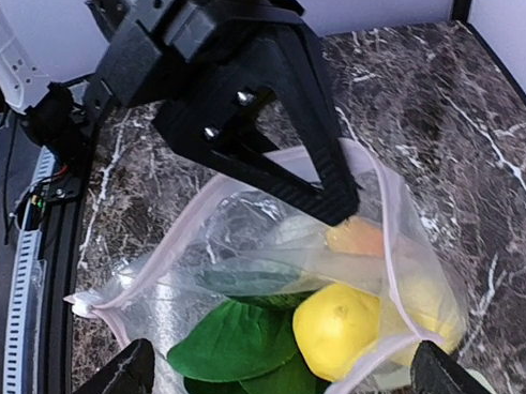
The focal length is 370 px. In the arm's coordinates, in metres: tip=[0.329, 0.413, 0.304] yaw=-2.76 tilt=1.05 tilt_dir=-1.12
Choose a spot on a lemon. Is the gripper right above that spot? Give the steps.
Lemon: pixel (336, 320)
Where the gripper would land: (315, 389)
Offset right in the image ≈ 0.019 m
Offset up in the image ≈ 0.033 m
Image right, in the arm's axes = (cos(yaw), sin(yaw)) = (cos(-2.76), sin(-2.76)) = (-0.928, -0.372)
Image up, in the arm's axes = (-sin(yaw), cos(yaw)) = (0.372, -0.928)
Move = offset right × image right + offset up × image up = 0.019 × (-0.928, -0.372) + 0.033 × (0.372, -0.928) = (-0.005, -0.038) m
Goal = tip + move = (0.329, 0.413) + (-0.005, -0.038) = (0.324, 0.375) m
Length of the move = √((-0.005)² + (-0.038)²) = 0.038 m
Lined up (within 0.02 m)? 0.038 ≥ 0.02, so no
